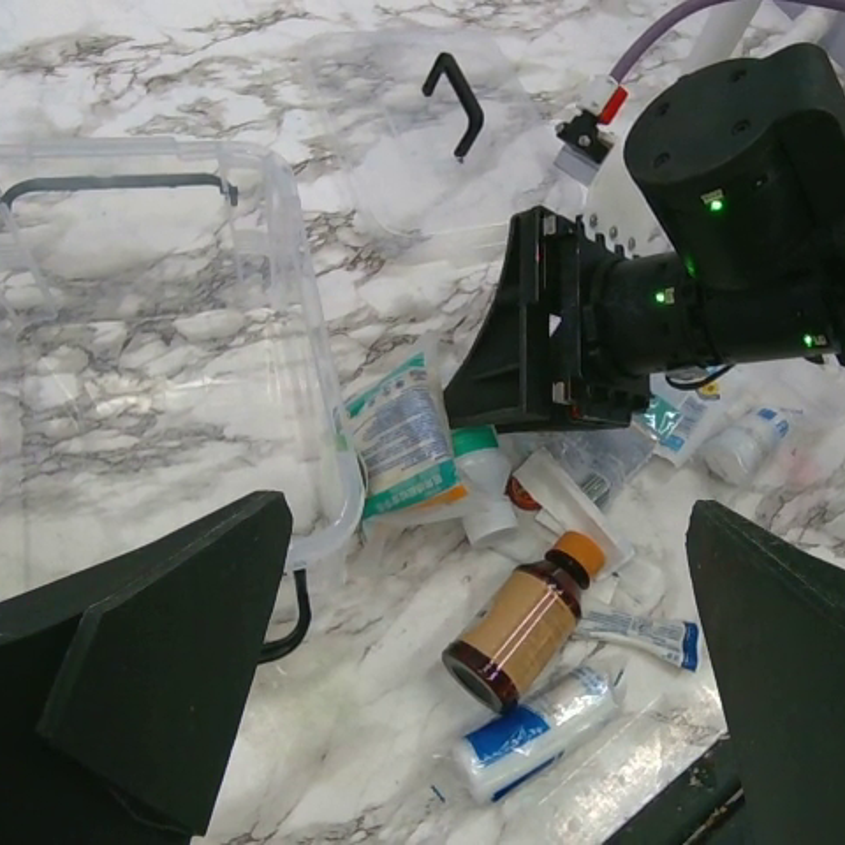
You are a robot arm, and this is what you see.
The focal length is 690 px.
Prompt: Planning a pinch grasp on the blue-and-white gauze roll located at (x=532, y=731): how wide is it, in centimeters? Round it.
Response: Approximately 3 centimeters.

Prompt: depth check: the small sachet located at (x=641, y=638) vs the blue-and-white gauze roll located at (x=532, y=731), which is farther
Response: It's the small sachet.

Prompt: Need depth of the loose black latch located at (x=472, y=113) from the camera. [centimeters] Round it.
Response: The depth is 49 centimeters.

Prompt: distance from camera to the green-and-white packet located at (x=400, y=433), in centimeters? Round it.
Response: About 35 centimeters from the camera.

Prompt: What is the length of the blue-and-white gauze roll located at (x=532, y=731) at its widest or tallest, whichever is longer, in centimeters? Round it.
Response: I'd guess 9 centimeters.

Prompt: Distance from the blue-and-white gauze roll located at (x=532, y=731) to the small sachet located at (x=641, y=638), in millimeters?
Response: My estimate is 90 millimeters.

